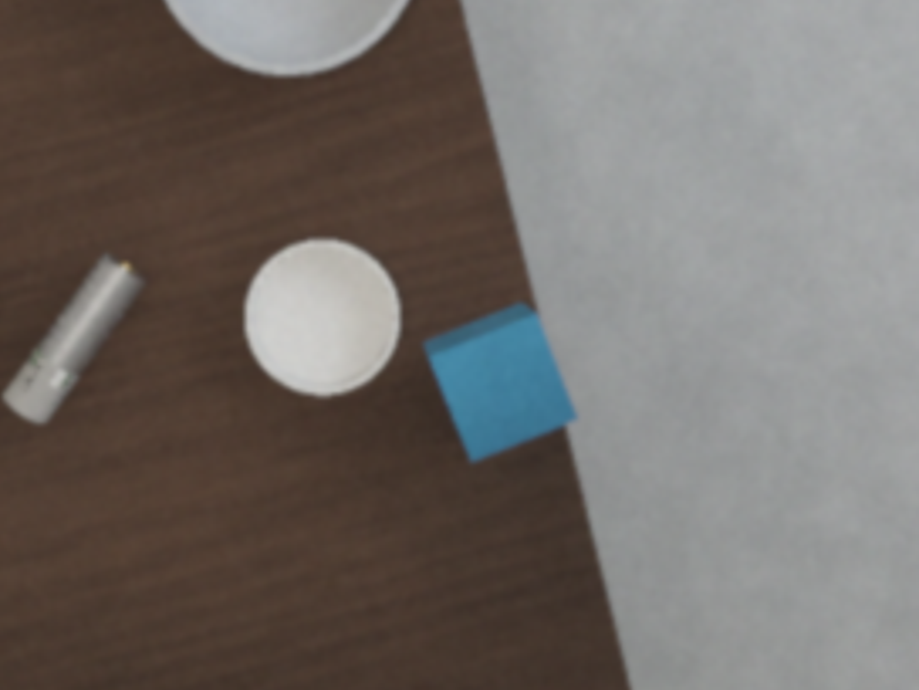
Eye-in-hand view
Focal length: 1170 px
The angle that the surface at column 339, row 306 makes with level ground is 0 degrees.
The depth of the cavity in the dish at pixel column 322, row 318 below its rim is 0.012 metres.
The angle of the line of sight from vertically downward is 9 degrees.
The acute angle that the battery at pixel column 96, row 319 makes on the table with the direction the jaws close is 53 degrees.
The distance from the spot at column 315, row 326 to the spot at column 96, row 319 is 0.080 metres.
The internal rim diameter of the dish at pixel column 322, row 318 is 0.052 metres.
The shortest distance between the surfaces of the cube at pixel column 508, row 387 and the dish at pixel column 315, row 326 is 0.011 metres.
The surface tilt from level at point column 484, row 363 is 0 degrees.
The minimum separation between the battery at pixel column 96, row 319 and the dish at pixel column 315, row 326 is 0.039 metres.
